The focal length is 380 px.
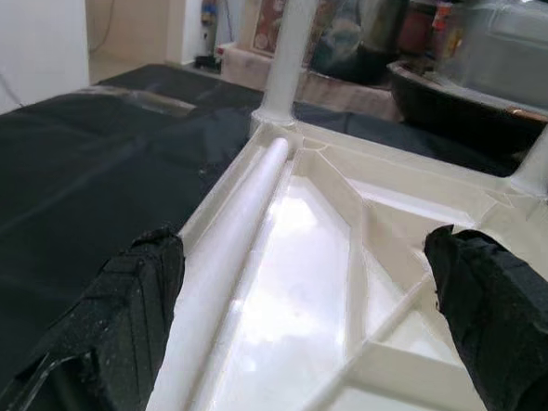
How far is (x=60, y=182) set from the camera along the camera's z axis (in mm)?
322

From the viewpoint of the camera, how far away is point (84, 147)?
38.3 centimetres

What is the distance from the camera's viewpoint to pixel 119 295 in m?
0.070

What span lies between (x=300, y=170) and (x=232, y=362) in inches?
9.59

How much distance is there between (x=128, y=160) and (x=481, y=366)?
36.6cm

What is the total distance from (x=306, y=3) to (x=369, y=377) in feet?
1.168

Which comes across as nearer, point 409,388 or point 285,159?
point 409,388

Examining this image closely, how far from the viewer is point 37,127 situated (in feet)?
1.294

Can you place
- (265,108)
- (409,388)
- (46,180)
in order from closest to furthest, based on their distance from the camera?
(409,388) → (46,180) → (265,108)

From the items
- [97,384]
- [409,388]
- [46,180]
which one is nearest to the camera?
[97,384]

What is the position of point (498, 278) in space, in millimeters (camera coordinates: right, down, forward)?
(45, 15, 76)

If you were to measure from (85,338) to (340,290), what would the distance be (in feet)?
0.687

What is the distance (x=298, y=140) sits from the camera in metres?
0.438

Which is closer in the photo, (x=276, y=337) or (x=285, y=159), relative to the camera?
(x=276, y=337)

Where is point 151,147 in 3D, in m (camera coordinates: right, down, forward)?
(-0.136, -0.064, 0.414)

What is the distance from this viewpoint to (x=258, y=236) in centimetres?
28.0

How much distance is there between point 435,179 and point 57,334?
424mm

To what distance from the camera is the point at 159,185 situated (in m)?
0.354

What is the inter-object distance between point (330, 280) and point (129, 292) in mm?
203

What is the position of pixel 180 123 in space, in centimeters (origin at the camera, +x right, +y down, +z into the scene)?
(-12.2, -10.7, 48.8)

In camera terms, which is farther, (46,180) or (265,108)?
(265,108)

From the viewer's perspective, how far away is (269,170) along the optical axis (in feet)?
1.140

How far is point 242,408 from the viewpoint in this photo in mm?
169
